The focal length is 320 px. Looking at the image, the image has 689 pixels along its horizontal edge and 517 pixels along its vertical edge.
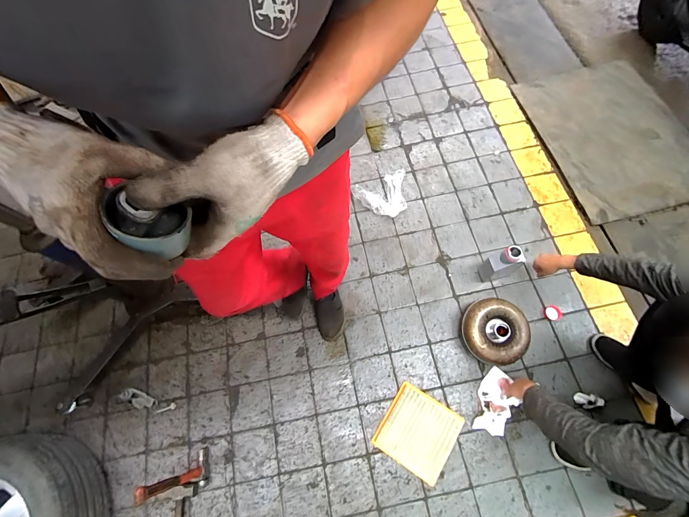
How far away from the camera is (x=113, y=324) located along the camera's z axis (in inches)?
50.39

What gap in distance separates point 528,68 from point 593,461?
1.848 metres

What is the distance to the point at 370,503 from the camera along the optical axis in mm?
1014

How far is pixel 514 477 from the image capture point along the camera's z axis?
3.319 ft

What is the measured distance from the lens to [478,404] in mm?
1093

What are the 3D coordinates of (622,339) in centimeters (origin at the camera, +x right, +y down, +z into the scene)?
(98.3, 28.7, 112.1)

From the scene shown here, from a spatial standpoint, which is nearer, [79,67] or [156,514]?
[79,67]

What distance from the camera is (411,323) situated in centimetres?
122.3

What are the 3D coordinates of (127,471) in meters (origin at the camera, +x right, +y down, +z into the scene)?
(-0.753, 0.742, 1.101)

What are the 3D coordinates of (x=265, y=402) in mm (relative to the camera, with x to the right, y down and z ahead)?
(-287, 527, 1155)

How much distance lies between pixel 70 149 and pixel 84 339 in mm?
1385

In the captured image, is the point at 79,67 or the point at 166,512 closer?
the point at 79,67

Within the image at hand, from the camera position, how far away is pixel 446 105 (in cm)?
161.6

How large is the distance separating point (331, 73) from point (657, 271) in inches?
40.22

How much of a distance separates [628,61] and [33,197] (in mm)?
2414

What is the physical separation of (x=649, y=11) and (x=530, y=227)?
1439 mm

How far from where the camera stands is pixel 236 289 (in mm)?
708

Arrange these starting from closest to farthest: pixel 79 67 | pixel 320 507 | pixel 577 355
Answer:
pixel 79 67, pixel 320 507, pixel 577 355

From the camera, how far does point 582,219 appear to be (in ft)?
4.409

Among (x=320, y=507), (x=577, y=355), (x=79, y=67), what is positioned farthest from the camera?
(x=577, y=355)

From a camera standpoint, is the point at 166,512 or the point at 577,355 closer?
the point at 166,512

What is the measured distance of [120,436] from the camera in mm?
1140

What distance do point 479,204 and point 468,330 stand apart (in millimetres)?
592
